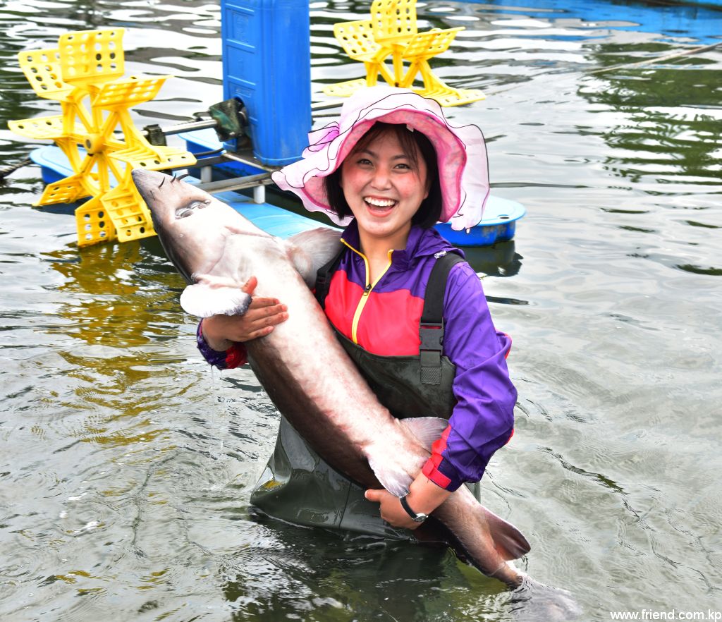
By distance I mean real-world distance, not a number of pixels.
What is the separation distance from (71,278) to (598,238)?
4.28 metres

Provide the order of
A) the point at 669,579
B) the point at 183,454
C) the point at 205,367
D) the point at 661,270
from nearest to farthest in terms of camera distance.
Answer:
the point at 669,579, the point at 183,454, the point at 205,367, the point at 661,270

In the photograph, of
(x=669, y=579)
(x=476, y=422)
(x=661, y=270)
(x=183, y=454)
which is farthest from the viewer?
(x=661, y=270)

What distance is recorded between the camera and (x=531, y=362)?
18.9ft

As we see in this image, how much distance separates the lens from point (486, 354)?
10.3 ft

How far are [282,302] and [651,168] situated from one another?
22.6 ft

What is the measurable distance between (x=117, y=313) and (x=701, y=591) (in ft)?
13.6

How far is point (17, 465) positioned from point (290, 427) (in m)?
1.61

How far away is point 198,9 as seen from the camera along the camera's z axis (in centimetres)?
1734

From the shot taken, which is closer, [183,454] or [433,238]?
[433,238]

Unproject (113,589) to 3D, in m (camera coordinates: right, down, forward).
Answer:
(-0.99, 1.12, 3.67)

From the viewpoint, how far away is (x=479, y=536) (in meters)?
3.39

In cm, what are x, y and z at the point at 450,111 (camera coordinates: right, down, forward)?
(114, -253, 1158)

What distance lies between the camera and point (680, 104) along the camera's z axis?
11.5m

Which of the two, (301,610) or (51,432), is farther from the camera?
(51,432)

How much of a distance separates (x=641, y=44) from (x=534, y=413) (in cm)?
1175

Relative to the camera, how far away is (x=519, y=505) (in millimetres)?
4398

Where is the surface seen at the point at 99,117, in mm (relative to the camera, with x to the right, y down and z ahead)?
(-2090, -1544, 7312)

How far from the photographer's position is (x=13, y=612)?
352cm

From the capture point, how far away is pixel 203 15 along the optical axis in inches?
661

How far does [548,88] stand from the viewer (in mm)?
12375

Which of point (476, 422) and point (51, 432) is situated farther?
point (51, 432)

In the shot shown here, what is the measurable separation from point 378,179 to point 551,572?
1854 millimetres
